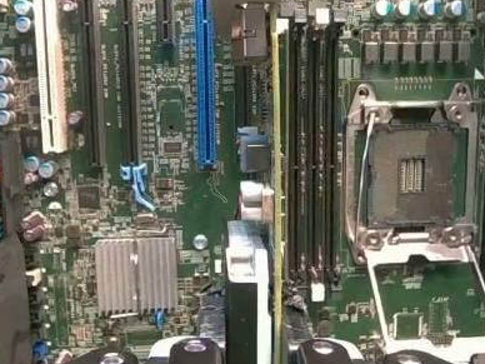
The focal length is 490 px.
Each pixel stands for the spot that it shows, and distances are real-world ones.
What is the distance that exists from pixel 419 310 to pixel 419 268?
2.7cm

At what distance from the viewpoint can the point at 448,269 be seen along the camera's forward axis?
11.71 inches

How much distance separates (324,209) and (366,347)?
0.091 m

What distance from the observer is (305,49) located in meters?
0.265

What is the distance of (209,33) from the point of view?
0.843ft

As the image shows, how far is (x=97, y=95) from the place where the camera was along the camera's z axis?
26.1 cm

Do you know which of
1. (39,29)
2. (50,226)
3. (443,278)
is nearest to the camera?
(39,29)

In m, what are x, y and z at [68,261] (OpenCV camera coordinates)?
(-0.099, 0.045, 0.279)

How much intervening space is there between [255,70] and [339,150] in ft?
0.213

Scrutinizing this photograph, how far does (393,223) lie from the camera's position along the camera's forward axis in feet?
0.937

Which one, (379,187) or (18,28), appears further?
(379,187)

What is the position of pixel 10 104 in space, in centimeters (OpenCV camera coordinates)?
(-12.5, -4.2, 25.8)

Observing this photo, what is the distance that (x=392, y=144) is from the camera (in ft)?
0.914

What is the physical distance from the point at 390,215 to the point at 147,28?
0.171 metres

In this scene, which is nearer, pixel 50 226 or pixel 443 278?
pixel 50 226

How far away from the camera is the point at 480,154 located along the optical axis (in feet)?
0.936

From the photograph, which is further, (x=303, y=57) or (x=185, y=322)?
(x=185, y=322)

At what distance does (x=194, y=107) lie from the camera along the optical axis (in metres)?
0.269

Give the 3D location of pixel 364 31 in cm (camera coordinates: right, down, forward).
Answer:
(6.7, -8.2, 26.7)

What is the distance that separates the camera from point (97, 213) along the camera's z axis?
0.275 metres

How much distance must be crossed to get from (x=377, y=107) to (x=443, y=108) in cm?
3.8

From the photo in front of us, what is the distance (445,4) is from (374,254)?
144mm

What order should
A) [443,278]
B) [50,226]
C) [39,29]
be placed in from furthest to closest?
[443,278], [50,226], [39,29]
